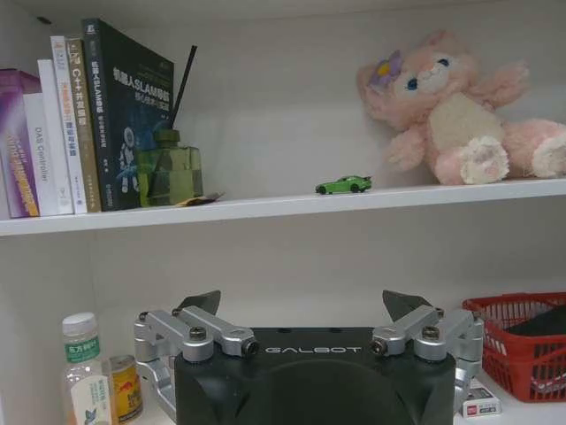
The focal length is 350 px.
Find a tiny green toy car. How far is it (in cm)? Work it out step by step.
Position in the image: (350, 183)
Opposite edges: (316, 186), (370, 183)
Span in the image = √((370 - 316)² + (186 - 183)²) = 54 px
Physical span ≈ 7.8 cm
Depth = focal length · physical span / span in the image = 350 · 7.8 / 54 = 50.6 cm
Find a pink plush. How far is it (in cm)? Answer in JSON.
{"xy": [429, 95], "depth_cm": 55.2}
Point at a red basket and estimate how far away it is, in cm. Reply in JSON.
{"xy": [527, 365], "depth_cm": 51.8}
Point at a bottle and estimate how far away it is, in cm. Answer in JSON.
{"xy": [87, 375], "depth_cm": 46.7}
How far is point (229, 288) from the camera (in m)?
0.685
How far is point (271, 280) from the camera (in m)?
0.683
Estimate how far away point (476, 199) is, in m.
0.429
